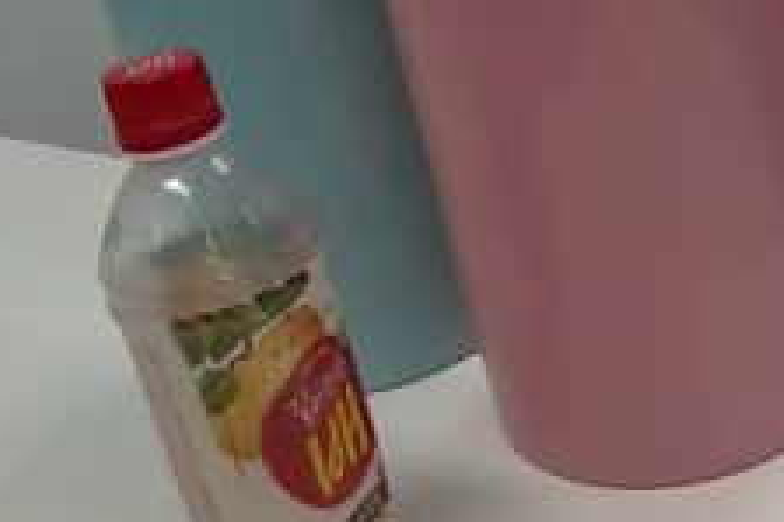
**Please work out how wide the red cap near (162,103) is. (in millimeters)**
29

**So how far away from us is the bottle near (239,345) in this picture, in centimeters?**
40.8

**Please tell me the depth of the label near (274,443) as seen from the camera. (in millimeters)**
424

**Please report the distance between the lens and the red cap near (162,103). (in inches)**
15.6

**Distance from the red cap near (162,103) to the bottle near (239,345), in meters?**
0.075

